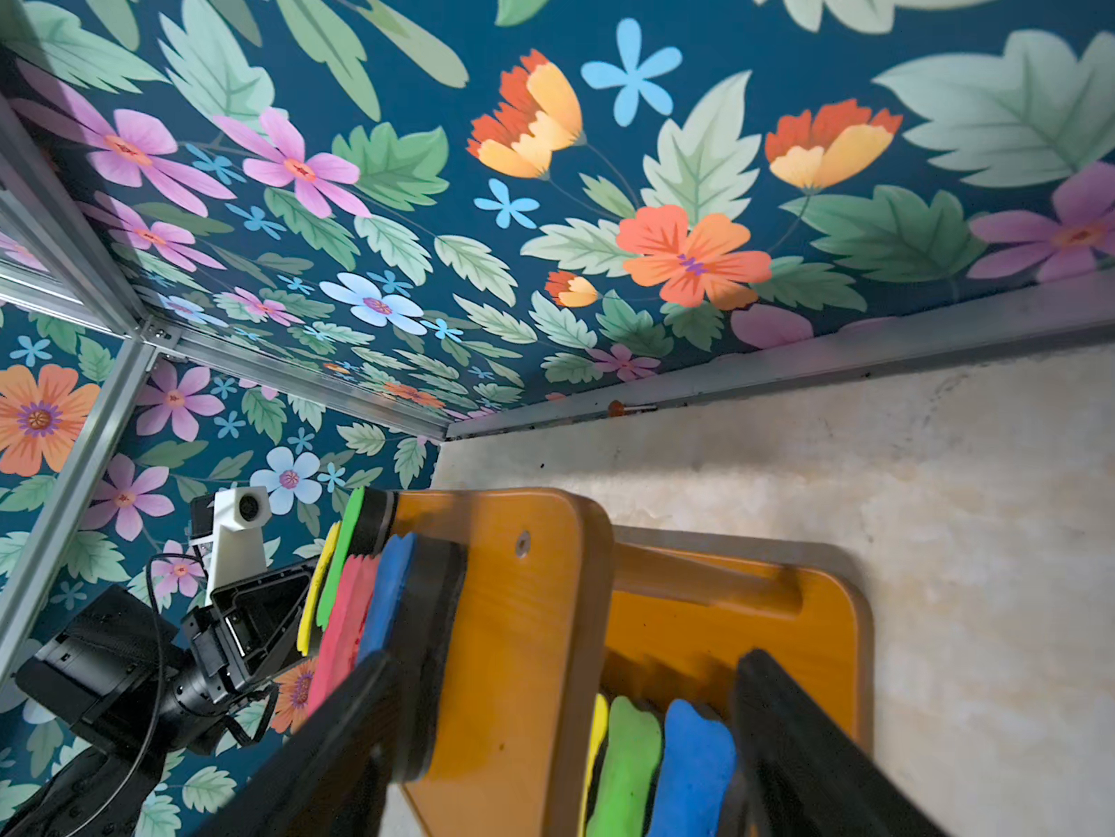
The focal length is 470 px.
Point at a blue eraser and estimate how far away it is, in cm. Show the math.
Pixel: (700, 745)
Opposite edges: (660, 767), (731, 779)
Size in pixels = sqrt((731 - 660)^2 + (779 - 767)^2) = 72 px
Physical size ≈ 3.0 cm
Depth = focal length * physical size / size in pixels = 470 * 3.0 / 72 = 19.6 cm
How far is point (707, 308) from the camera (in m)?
0.274
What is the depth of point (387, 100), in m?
0.198
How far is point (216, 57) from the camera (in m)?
0.199
